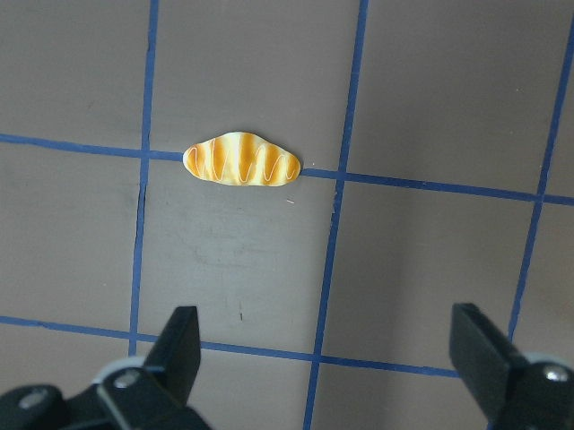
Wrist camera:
required lateral move for the toy bread roll: left
distance from camera to the toy bread roll (mm): 463
